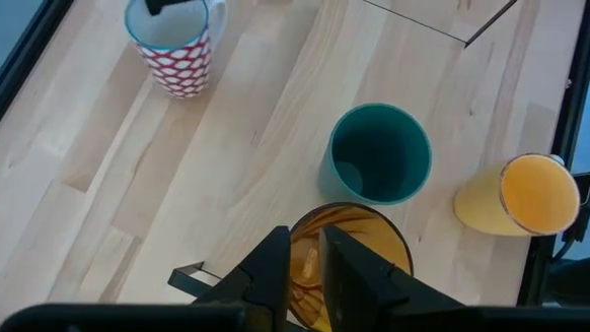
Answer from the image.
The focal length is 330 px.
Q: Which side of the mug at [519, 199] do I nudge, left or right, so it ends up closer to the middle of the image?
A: right
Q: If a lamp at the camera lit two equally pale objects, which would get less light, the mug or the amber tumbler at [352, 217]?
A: the mug
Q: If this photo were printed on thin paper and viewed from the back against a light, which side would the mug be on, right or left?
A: left
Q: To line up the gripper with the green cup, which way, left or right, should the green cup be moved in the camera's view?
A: left
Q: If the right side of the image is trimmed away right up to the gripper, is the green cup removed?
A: yes
